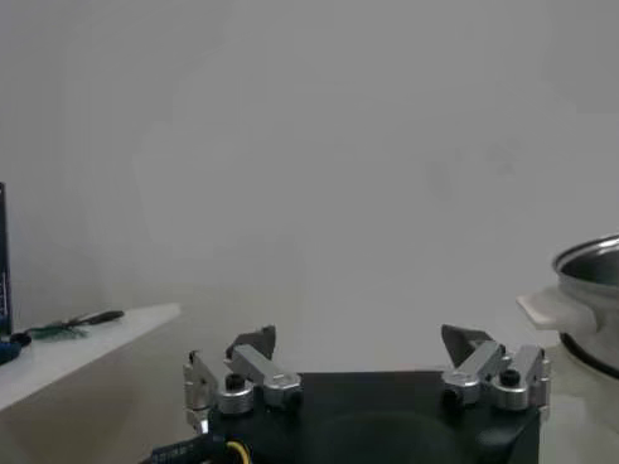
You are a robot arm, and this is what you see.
Operator: What distance separates the point at 533,317 from the camera? Answer in a sentence.
Robot: The depth is 0.339 m.
Operator: What distance separates the point at 298,216 from the camera? Answer in a sentence.
Robot: The depth is 0.757 m.
Operator: What distance separates the point at 503,257 from the camera? Answer in a sentence.
Robot: The depth is 0.677 m.
Operator: What distance separates the point at 383,43 from the camera? Answer in a sentence.
Robot: The depth is 0.691 m.
Operator: What distance separates the point at 303,93 from the camera? Answer in a sentence.
Robot: The depth is 0.734 m.
Operator: What distance separates the point at 299,245 from the camera? Answer in a sentence.
Robot: The depth is 0.761 m.
Operator: How far into the scene is the point at 417,339, counting from the camera? Tell me briefly.
Robot: Roughly 0.726 m.
